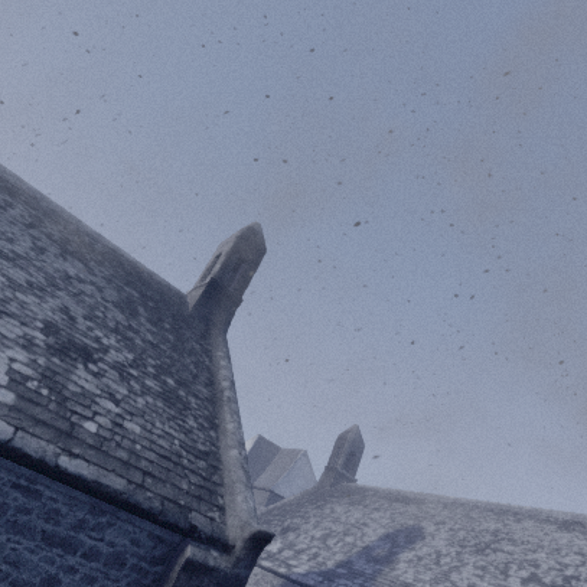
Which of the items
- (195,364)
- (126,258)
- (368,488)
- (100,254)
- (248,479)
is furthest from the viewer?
(368,488)

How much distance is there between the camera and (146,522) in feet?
23.0

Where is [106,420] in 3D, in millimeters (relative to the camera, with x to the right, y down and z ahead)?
(-3176, 2204, 7814)

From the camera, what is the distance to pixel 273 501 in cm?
3287

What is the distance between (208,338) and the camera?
1375 cm

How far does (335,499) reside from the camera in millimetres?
25748

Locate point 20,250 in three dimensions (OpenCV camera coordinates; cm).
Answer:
(-583, -85, 1028)

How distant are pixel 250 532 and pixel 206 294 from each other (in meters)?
8.60

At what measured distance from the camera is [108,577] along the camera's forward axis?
6.49 meters

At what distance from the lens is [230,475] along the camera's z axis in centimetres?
878

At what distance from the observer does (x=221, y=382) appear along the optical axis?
11737 mm

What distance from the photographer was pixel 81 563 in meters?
6.35

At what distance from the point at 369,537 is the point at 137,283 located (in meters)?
15.2

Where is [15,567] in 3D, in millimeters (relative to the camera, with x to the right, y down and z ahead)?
(-3664, 3643, 5930)

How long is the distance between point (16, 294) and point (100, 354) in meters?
1.82

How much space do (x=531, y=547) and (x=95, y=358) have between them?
1659 cm

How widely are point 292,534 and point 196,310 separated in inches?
564

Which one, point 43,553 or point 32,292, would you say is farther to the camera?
point 32,292

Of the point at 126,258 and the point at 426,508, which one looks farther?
the point at 426,508

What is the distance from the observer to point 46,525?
20.5 ft

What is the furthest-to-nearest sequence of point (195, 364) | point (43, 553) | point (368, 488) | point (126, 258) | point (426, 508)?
point (368, 488), point (426, 508), point (126, 258), point (195, 364), point (43, 553)

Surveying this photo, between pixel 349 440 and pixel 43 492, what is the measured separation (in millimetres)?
25668
